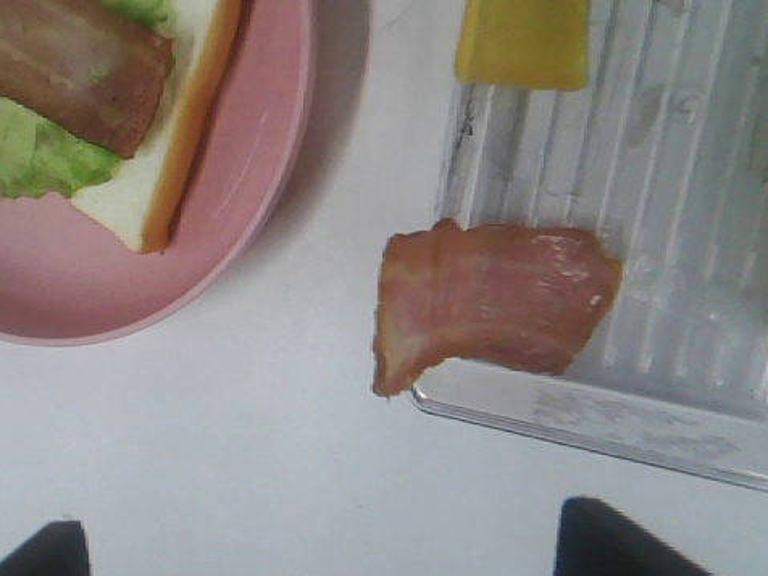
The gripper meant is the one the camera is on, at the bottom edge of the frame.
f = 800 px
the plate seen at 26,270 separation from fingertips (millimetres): 232
